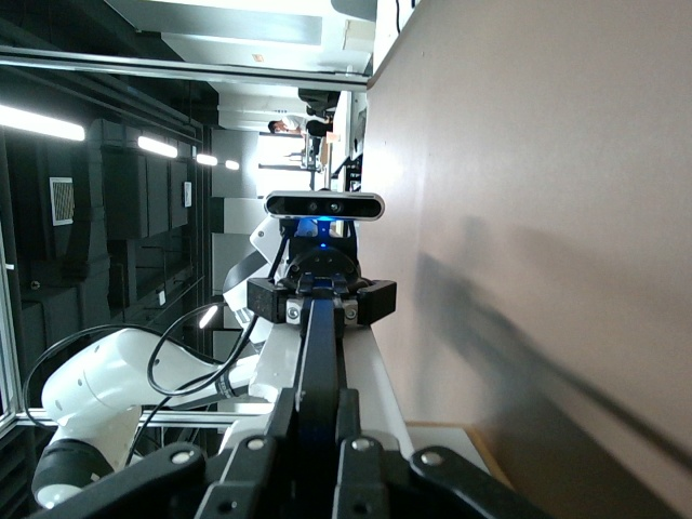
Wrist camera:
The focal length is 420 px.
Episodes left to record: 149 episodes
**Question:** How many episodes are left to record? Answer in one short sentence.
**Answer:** There are 149 episodes left to record.

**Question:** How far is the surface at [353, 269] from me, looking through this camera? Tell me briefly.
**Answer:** Estimated at 32.9 centimetres.

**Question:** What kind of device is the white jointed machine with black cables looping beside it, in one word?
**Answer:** Robot

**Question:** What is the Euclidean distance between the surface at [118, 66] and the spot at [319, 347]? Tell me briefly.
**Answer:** My estimate is 137.0 centimetres.

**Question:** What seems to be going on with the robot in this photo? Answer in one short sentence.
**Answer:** A robot arm seems to be set up in an indoor workspace, with no object clearly being handled.

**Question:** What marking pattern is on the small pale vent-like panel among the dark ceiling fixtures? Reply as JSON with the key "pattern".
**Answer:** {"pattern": "grid"}

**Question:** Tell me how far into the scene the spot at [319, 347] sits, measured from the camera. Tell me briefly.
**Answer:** Depth: 18.3 centimetres.

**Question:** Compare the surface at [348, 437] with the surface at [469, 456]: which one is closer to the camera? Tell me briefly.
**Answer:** The closer one is the surface at [348, 437].

